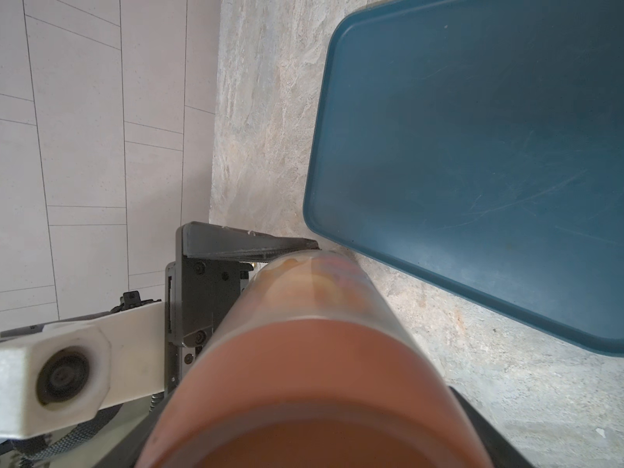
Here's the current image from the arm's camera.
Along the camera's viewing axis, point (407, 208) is 32.1 centimetres out.
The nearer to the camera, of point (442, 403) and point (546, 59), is point (442, 403).
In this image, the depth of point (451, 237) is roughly 28.8 centimetres.
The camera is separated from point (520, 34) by 24.2 centimetres.
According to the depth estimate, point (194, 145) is 67.4 centimetres from the camera.
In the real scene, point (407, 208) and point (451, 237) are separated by 5.9 centimetres, point to point.
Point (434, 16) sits 29.0 centimetres from the camera.
